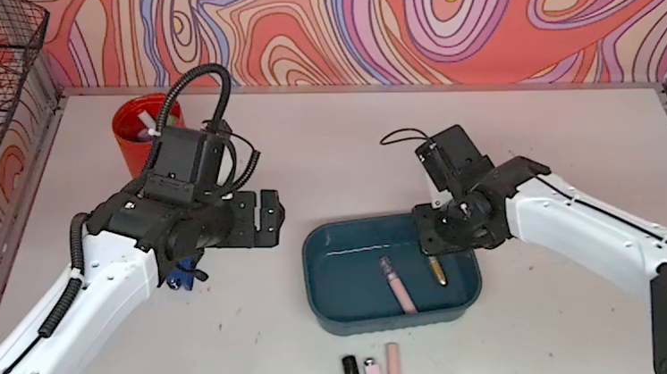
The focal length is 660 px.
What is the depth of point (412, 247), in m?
1.000
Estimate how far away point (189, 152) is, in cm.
63.0
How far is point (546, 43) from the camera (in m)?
1.195
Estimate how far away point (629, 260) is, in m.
0.540
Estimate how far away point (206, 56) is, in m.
1.211
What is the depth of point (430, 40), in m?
1.194
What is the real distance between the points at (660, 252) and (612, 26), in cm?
74.5
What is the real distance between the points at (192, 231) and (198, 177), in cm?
6.0
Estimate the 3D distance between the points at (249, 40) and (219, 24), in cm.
6.2
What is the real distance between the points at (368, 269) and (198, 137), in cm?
43.6
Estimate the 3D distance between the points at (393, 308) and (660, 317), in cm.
49.1
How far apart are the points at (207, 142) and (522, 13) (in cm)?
71.4
